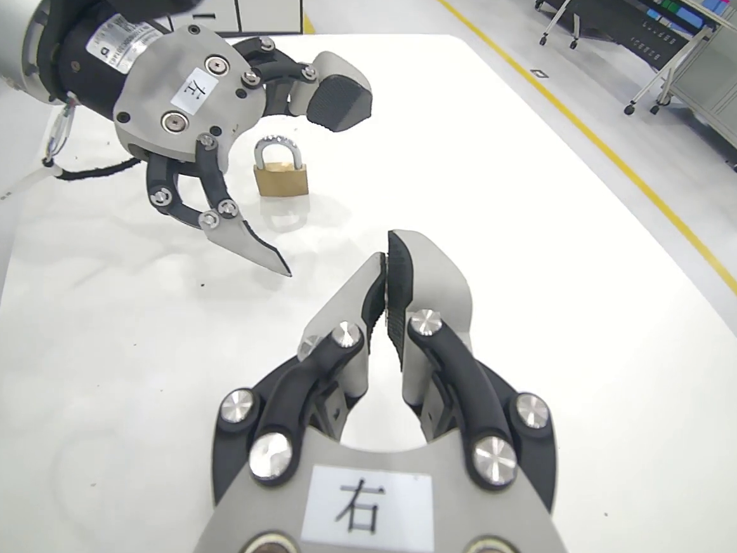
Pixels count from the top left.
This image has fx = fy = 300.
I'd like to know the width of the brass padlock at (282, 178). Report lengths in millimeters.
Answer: 45 mm.
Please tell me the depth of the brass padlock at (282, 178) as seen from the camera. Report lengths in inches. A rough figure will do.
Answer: 11 in.
